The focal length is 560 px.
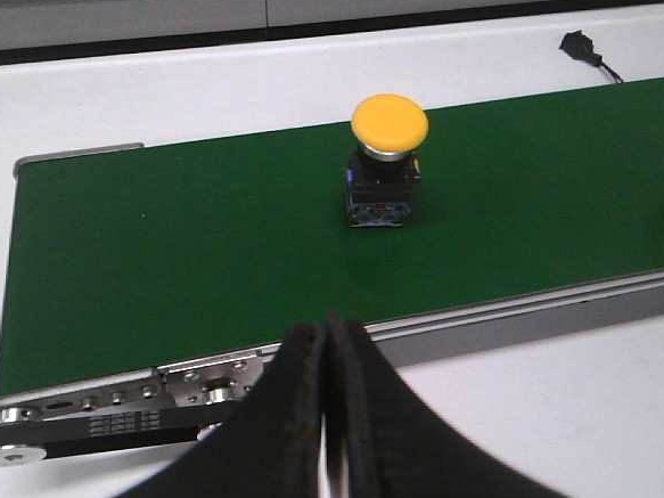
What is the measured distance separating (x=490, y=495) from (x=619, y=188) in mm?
339

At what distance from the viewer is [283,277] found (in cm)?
30.9

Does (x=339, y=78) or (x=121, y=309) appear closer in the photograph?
(x=121, y=309)

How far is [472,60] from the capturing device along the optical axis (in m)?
0.52

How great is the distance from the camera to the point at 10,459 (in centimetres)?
26.5

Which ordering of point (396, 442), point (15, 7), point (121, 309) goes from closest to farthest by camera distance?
point (396, 442), point (121, 309), point (15, 7)

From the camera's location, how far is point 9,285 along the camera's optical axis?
0.30 meters

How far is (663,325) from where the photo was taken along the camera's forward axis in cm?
38.0

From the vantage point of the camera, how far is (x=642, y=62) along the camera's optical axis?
0.53 metres

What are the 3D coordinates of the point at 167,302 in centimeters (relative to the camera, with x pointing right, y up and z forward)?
(-8.7, -2.8, 29.7)

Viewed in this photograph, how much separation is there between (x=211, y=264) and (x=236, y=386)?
6.8 centimetres

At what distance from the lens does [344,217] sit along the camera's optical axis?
33.3 centimetres

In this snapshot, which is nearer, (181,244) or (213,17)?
(181,244)

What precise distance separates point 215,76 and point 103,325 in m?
0.28

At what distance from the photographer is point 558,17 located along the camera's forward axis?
56.4cm

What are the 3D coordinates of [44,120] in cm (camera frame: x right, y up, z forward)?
(-23.5, 10.6, 45.5)

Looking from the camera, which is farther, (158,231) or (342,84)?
(342,84)

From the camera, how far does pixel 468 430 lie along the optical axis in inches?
13.25

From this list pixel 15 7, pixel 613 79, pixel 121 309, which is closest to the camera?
pixel 121 309

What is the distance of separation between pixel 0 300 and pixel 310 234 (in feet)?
0.70

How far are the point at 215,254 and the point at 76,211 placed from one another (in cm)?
8.9

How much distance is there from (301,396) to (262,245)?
0.24 metres

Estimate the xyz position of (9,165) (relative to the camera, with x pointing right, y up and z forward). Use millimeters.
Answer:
(-248, 64, 427)
